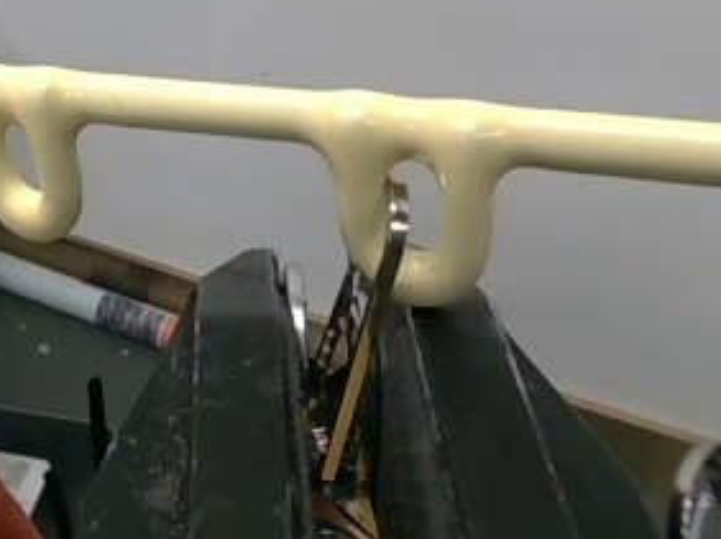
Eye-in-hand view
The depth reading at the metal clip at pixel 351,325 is 9.5 centimeters.
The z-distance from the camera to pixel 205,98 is 8.7 centimeters.
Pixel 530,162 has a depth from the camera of 8.2 centimeters.
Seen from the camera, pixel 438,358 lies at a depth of 8.0 centimeters.
